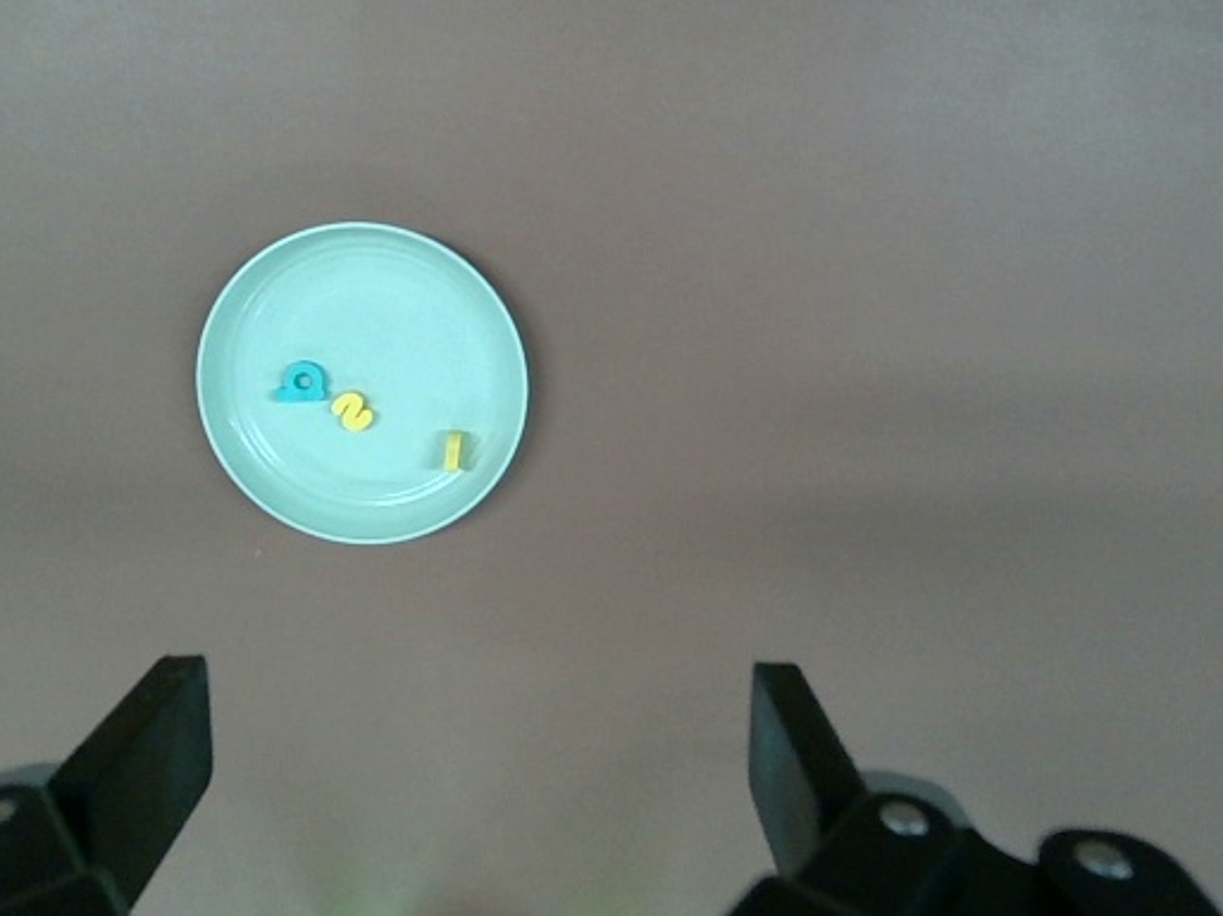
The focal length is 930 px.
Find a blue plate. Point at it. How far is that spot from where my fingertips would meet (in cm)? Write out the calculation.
Where the fingertips would meet: at (488, 683), depth ≈ 16.4 cm
Blue plate: at (377, 313), depth ≈ 56.3 cm
Ahead = object depth − fingertip depth = 56.3 − 16.4 = 39.9 cm
Right of the fingertips ≈ -9.4 cm
Down from the fingertips ≈ -8.0 cm
Straight-line distance = √(ahead² + right² + down²) = √(39.9² + (-9.4)² + (-8.0)²) = 41.8 cm
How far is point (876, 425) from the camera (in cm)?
58.2
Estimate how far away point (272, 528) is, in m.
0.599
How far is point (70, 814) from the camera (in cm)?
11.2
